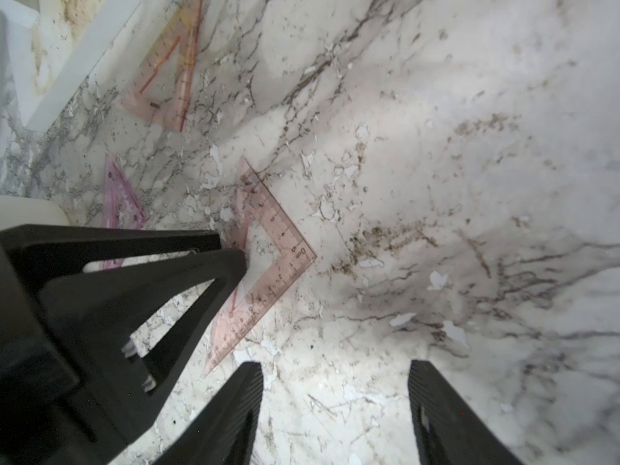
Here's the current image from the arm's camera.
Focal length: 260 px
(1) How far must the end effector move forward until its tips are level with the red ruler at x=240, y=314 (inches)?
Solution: 2.2 inches forward.
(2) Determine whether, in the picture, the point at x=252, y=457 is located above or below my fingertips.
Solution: In the picture, the point at x=252, y=457 is below the fingertips.
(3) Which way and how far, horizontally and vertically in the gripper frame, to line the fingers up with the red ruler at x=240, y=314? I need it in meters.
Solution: Move the gripper 0.054 meters to the left and 0.023 meters down.
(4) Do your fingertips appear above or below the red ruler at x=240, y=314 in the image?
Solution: The fingertips appear below the red ruler at x=240, y=314 in the image.
